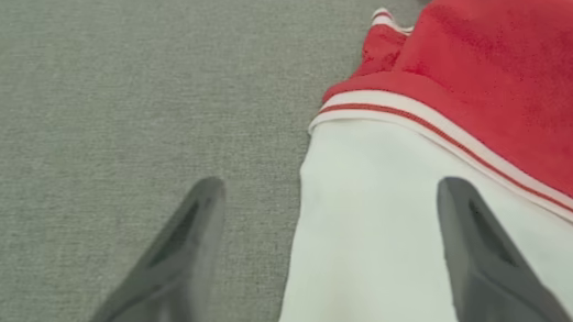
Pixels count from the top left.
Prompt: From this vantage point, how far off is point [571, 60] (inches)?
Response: around 7.8 inches

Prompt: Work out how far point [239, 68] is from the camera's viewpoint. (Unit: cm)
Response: around 25.8 centimetres

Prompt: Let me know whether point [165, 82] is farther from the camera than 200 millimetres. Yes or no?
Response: yes

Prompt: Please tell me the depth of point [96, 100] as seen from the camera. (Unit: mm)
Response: around 246 millimetres

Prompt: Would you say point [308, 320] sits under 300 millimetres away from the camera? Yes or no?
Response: yes

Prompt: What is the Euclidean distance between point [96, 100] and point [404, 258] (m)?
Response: around 0.154 metres

